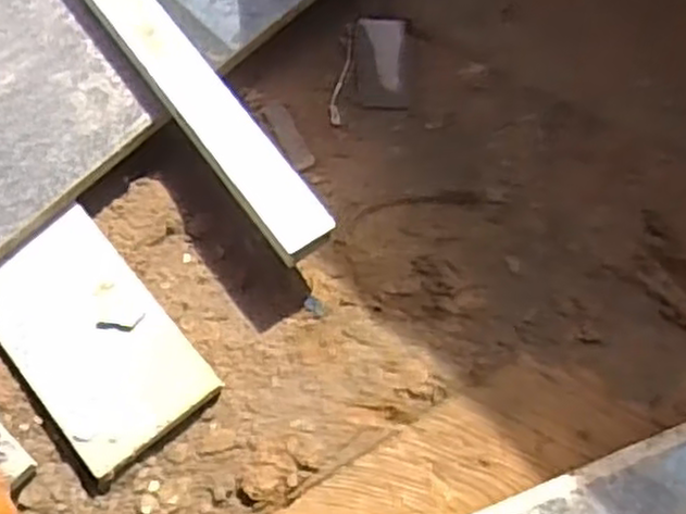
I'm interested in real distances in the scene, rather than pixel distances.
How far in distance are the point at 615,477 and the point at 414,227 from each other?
0.741 ft

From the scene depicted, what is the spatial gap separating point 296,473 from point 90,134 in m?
0.285

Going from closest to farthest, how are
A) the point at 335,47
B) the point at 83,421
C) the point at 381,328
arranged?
the point at 83,421 < the point at 381,328 < the point at 335,47

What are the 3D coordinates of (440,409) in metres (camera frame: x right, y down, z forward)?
(0.068, 0.106, 0.574)

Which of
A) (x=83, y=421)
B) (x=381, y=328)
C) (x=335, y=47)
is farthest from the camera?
(x=335, y=47)

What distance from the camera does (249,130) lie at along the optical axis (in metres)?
0.580

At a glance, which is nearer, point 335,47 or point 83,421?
point 83,421

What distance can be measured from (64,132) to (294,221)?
0.188 meters

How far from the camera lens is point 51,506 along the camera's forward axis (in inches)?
21.01

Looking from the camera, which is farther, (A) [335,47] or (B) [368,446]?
(A) [335,47]

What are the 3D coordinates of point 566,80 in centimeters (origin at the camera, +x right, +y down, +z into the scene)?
(18.2, -14.4, 68.6)

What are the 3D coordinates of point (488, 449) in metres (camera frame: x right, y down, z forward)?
(0.100, 0.133, 0.574)

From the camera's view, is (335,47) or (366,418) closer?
(366,418)

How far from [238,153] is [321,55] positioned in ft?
0.525

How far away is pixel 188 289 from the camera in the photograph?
59.6 cm

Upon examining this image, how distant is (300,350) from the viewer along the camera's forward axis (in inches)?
22.94

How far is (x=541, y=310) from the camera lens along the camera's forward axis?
1.992 ft

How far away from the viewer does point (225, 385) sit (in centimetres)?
57.1

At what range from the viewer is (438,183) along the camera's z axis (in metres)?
0.650

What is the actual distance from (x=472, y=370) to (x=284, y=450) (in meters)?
0.142

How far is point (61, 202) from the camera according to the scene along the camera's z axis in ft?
1.911

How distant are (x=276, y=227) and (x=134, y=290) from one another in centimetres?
11.3

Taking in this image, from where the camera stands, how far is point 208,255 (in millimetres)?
602
